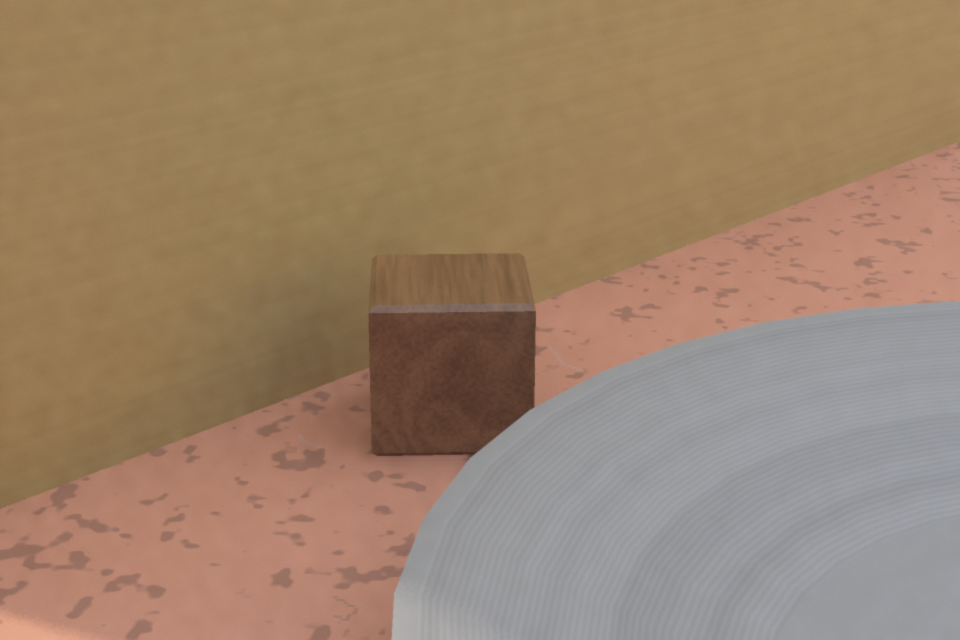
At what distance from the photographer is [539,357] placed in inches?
13.03

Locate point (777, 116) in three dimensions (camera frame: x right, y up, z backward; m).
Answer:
(0.079, 0.054, -0.416)

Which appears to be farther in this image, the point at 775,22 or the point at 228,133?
the point at 775,22

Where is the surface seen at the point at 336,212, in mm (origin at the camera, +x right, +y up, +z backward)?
(-28, 21, -308)

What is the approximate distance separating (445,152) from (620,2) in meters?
0.062

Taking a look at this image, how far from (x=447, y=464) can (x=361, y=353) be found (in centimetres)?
4.7

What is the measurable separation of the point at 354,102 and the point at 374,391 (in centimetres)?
6.0

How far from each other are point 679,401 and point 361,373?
82 mm

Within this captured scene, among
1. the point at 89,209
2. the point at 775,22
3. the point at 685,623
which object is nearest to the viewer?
the point at 685,623

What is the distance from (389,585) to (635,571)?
41mm

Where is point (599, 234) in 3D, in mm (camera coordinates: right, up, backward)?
(29, 20, -372)

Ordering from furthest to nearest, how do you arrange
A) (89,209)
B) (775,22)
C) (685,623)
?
1. (775,22)
2. (89,209)
3. (685,623)

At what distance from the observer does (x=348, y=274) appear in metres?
0.314

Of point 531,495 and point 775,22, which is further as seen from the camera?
point 775,22

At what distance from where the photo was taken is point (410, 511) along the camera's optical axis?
0.267 meters

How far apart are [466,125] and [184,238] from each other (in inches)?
2.90

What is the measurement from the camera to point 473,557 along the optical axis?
0.699 ft

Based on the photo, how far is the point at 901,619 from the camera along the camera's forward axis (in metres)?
0.228

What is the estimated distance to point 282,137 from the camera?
0.292m

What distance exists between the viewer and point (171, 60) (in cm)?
27.0

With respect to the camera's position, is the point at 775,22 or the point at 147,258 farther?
the point at 775,22

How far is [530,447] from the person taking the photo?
0.243m

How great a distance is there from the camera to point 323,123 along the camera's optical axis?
0.981 feet
